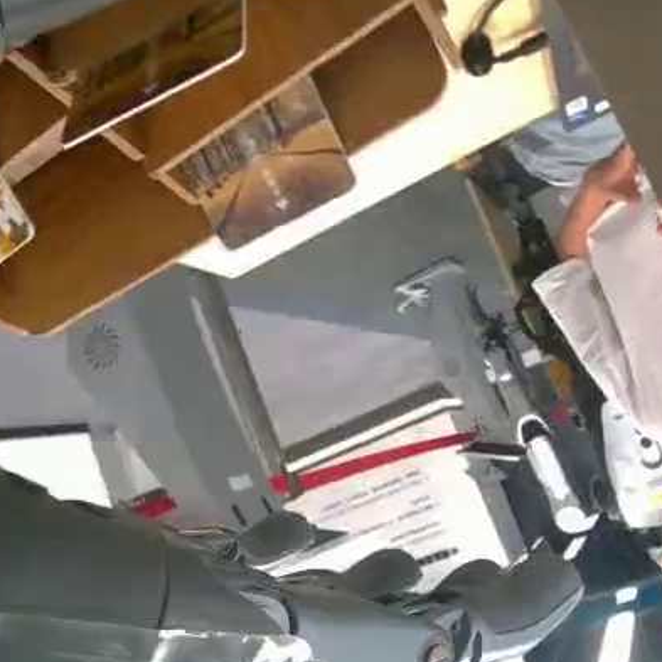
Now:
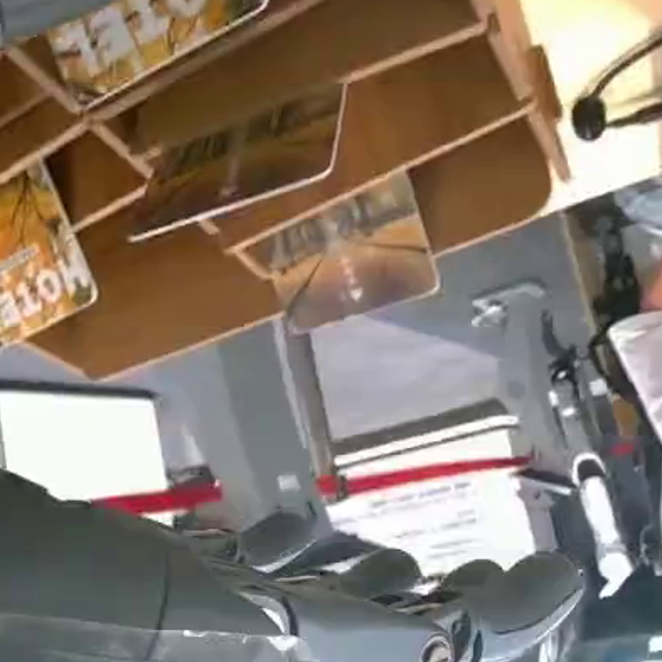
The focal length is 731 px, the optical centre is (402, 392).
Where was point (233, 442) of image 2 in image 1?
[178, 451]
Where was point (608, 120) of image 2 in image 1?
[496, 55]
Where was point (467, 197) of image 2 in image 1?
[371, 100]
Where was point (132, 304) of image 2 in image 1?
[65, 255]
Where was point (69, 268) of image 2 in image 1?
[2, 209]
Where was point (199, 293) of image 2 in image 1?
[131, 233]
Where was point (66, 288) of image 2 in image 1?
[2, 230]
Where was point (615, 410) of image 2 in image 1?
[549, 369]
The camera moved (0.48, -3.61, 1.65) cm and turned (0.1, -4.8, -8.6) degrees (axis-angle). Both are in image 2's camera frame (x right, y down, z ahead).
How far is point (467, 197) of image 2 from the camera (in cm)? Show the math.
Match in image 1: (371, 100)
Lens distortion: small
Corrected for the turn = (371, 100) rotated by (-0.1, 4.8, 8.6) degrees = (476, 104)
Disparity in y = 104 − 197 = -93 px
Pixels from centre = 104 − 392 = -288 px
Depth = (focal length × move down − pixels from centre × move ahead) / disparity = (731 × (-3.61) − (-288) × 1.65) / (-93) = (-2638.91 − (-475.2)) / (-93) = -2163.71 / (-93) = 23.3 cm
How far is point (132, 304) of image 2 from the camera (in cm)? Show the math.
Match in image 1: (65, 255)
Lens distortion: small
Corrected for the turn = (65, 255) rotated by (-0.1, 4.8, 8.6) degrees = (160, 218)
Disparity in y = 218 − 304 = -86 px
Pixels from centre = 218 − 392 = -174 px
Depth = (focal length × move down − pixels from centre × move ahead) / disparity = (731 × (-3.61) − (-174) × 1.65) / (-86) = (-2638.91 − (-287.1)) / (-86) = -2351.81 / (-86) = 27.3 cm
